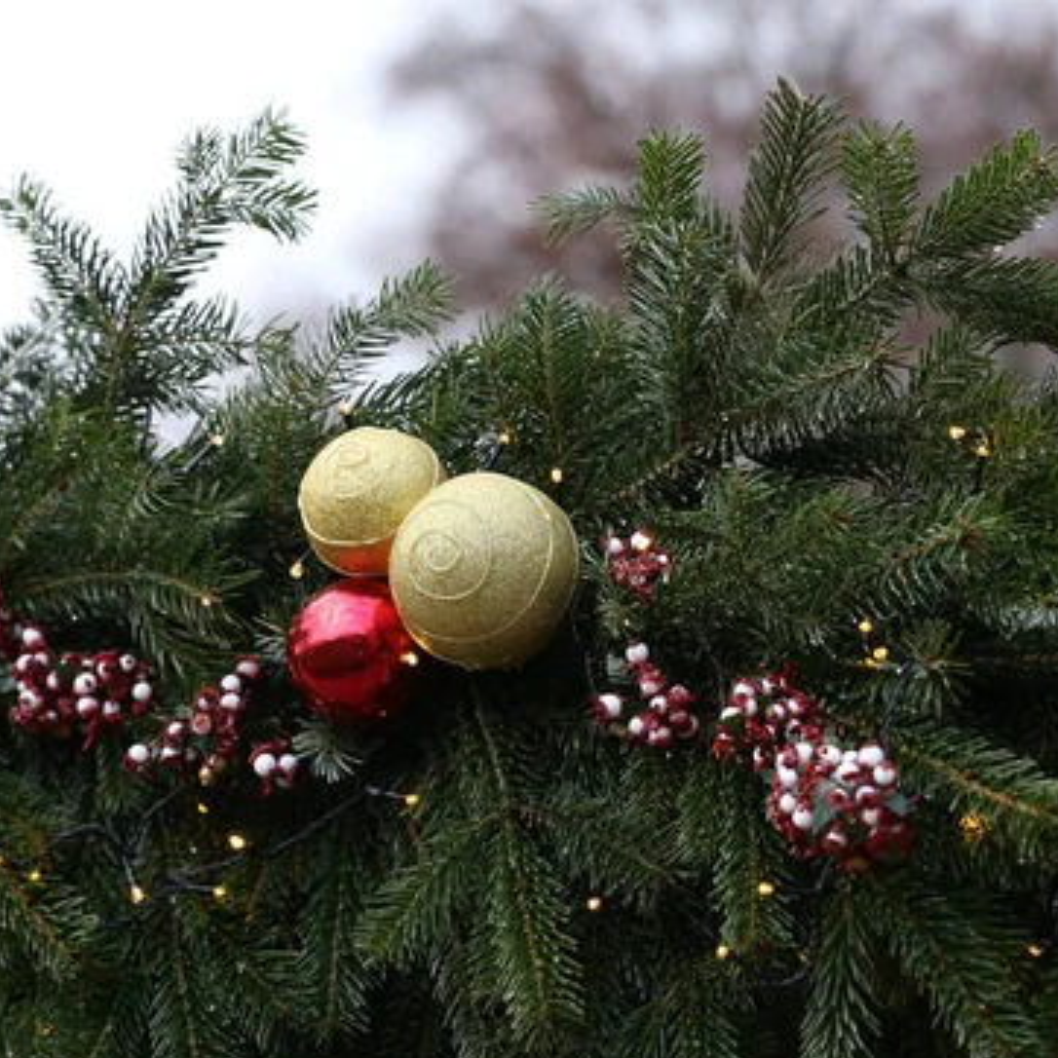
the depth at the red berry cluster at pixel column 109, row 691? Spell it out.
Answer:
One hundred sixteen centimetres.
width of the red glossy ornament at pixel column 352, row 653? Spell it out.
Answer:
Six centimetres.
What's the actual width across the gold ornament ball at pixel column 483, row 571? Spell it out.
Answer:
Eight centimetres.
